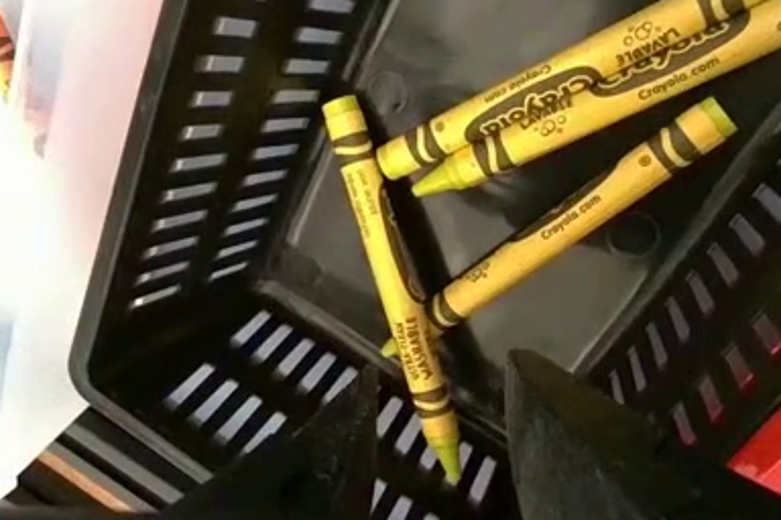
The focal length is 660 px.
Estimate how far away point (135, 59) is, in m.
0.115
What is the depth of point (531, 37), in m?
0.135
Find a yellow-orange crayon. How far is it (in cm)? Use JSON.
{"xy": [344, 116], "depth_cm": 14.5}
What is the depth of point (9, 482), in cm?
17.1
